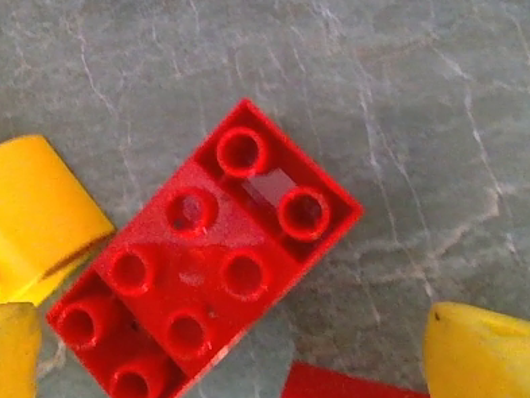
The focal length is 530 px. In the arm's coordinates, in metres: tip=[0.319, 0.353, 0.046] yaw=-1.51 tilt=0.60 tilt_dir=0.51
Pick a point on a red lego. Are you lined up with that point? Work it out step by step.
Red lego: at (250, 212)
Spot straight below the gripper: (241, 319)
Error right in the picture ≈ 0.001 m
Error up in the picture ≈ 0.020 m
Picture right, in the arm's axes = (cos(yaw), sin(yaw)) = (cos(-1.51), sin(-1.51)) = (0.061, -0.998)
Picture up, in the arm's axes = (-sin(yaw), cos(yaw)) = (0.998, 0.061)
Move = error right × picture right + error up × picture up = 0.001 × (0.061, -0.998) + 0.020 × (0.998, 0.061) = (0.020, 0.000) m
New position = tip + move = (0.319, 0.353) + (0.020, 0.000) = (0.339, 0.353) m
Length of the move = √(0.020² + 0.000²) = 0.02000 m
Lined up (within 0.02 m)? 0.02000 ≥ 0.02, so no
